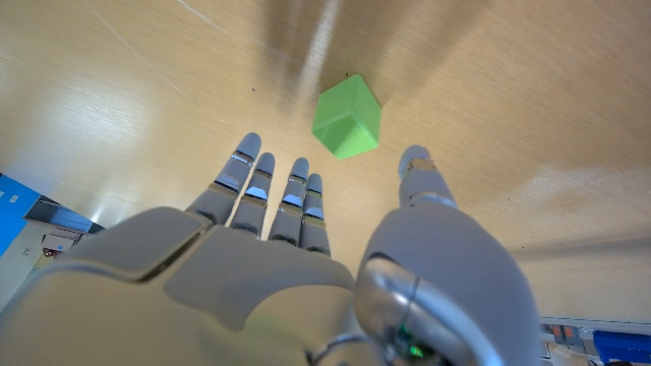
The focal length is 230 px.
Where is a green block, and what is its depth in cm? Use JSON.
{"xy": [347, 120], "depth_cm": 16.4}
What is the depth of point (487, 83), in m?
0.166
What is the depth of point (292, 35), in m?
0.163
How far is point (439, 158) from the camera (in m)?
0.240
